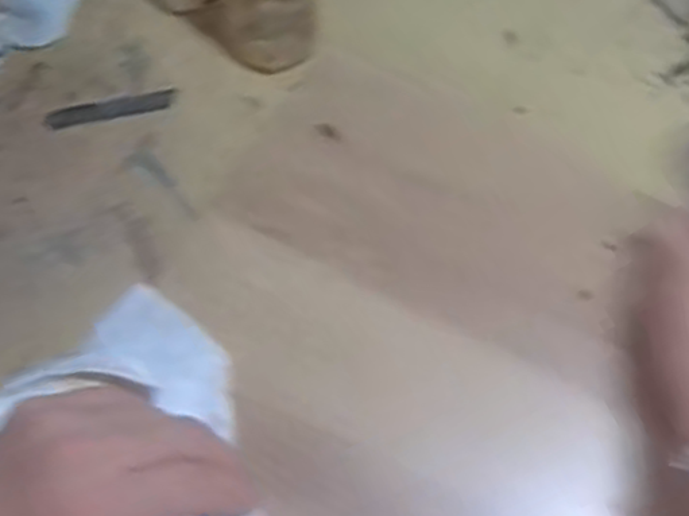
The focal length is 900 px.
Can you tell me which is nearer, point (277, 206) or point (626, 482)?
point (626, 482)

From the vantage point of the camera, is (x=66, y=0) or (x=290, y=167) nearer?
(x=290, y=167)

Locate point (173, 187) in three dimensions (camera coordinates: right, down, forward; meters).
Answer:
(-0.130, -0.053, 0.712)

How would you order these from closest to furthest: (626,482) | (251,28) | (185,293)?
(626,482), (185,293), (251,28)

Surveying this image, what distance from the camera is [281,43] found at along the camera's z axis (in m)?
0.710

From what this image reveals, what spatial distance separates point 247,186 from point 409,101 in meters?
0.114

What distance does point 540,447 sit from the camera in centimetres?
43.5

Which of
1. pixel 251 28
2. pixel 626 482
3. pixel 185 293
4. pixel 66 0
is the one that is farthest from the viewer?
pixel 66 0

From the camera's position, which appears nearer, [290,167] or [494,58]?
[290,167]

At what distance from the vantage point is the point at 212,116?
2.404 ft

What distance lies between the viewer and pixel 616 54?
2.399 feet

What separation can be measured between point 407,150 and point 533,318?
0.416ft

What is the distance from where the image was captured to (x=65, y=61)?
76.1cm

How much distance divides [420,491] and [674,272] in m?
0.164

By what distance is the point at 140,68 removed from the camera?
0.762 m

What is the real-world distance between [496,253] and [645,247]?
0.079 metres

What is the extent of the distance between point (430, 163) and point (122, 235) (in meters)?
0.279

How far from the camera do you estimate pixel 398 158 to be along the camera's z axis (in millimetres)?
518

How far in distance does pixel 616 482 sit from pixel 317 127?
255 mm

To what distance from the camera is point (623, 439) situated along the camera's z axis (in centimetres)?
43.3

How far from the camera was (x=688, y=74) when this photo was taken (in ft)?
2.365

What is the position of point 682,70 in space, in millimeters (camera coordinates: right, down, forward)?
(279, -155, 722)

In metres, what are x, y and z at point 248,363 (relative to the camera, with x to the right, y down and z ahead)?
(-0.047, 0.052, 0.453)
